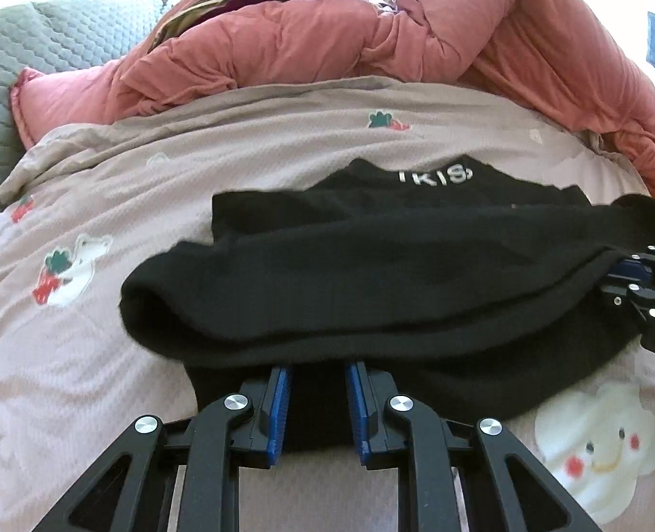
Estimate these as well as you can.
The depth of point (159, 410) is 4.8 inches.
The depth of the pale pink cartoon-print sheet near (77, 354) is 5.5 inches.
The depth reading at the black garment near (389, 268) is 5.7 inches.
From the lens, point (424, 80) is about 16.4 inches away.
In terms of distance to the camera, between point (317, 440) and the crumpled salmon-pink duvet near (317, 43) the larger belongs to the crumpled salmon-pink duvet near (317, 43).
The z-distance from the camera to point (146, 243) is 8.5 inches.
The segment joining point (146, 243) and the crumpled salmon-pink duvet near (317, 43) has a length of 15.6 inches.
